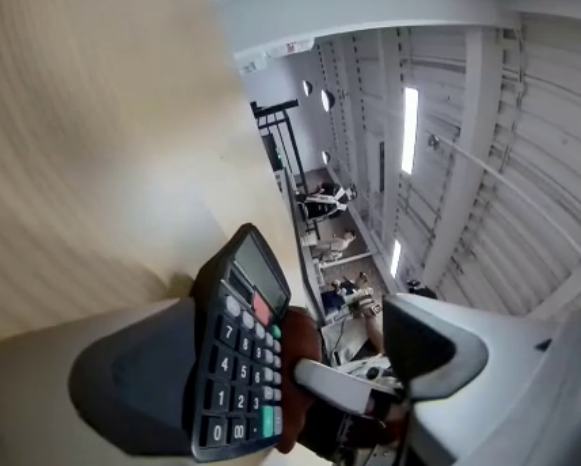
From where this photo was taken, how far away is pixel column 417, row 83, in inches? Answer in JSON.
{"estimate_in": 90.6}
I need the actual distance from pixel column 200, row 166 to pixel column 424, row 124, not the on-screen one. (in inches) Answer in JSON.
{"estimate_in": 143.1}
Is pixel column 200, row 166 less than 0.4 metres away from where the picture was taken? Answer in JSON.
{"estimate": true}
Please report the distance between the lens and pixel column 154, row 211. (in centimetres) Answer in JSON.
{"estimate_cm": 10.5}
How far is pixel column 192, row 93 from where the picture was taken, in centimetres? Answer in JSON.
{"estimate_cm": 17.0}
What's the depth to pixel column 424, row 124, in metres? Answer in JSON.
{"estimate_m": 2.575}
